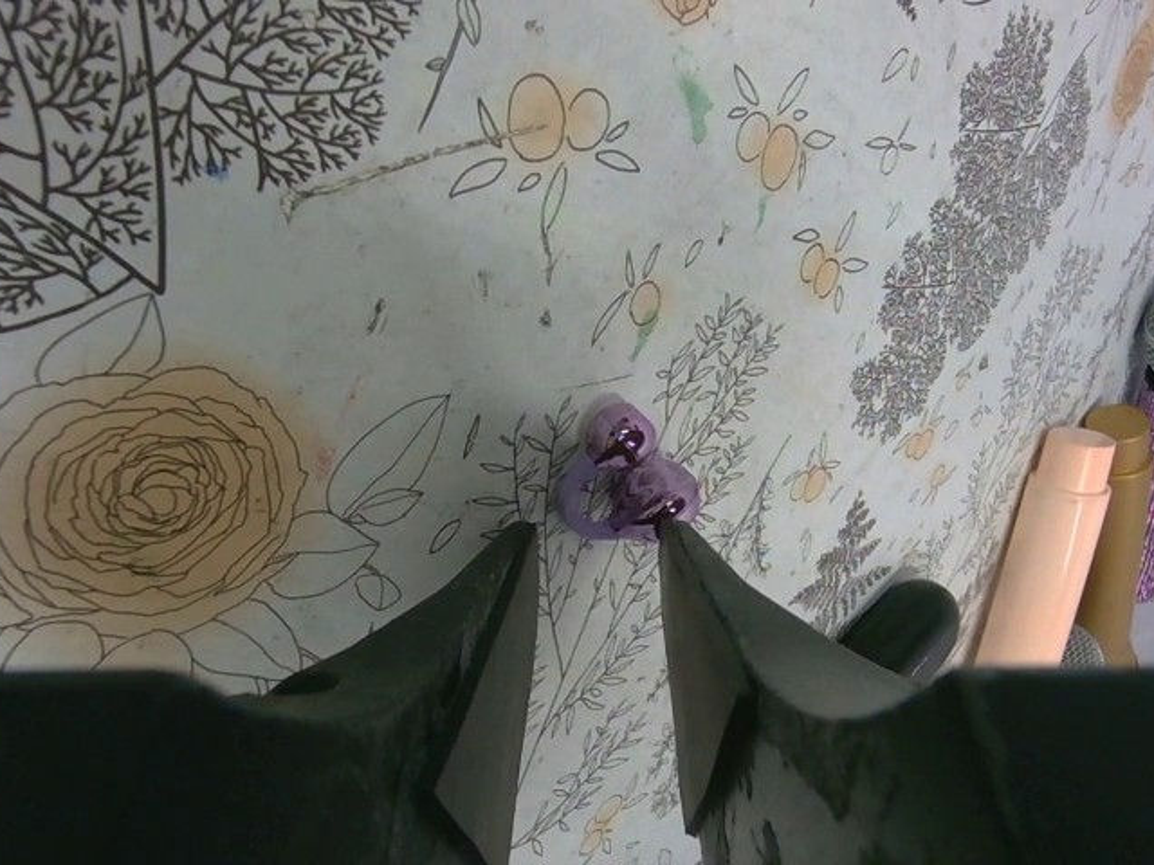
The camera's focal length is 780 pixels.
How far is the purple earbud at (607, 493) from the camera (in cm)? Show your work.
True span: about 2.2 cm
Endpoints: (568, 525), (656, 456)
Span in the image = sqrt((656 - 568)^2 + (525 - 456)^2) = 112 px
Depth = focal length * true span / span in the image = 780 * 2.2 / 112 = 15.3 cm
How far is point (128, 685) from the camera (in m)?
0.03
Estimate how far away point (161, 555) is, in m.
0.11
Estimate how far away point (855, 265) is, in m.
0.19
